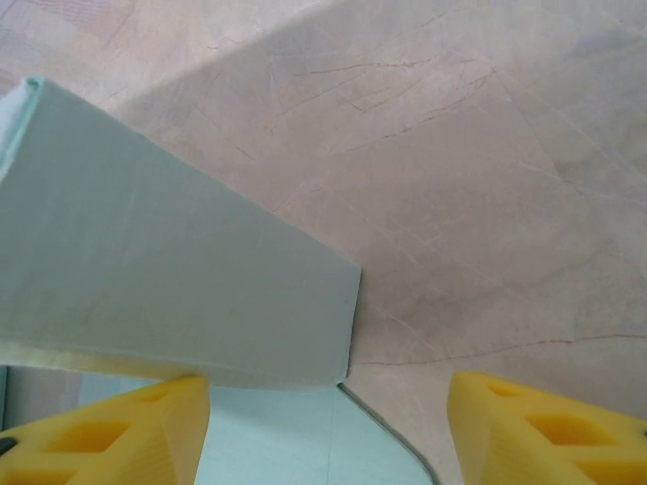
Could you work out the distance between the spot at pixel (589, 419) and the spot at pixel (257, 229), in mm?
It's about 76 millimeters.
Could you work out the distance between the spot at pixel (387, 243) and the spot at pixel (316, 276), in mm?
It's about 30 millimeters.
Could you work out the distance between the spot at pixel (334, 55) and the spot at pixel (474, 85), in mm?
It's about 61 millimeters.
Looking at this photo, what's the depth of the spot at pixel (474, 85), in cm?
Approximately 12.2 centimeters.
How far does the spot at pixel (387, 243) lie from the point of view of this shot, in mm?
Its depth is about 132 millimeters.
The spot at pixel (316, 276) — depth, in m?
Depth: 0.116 meters.
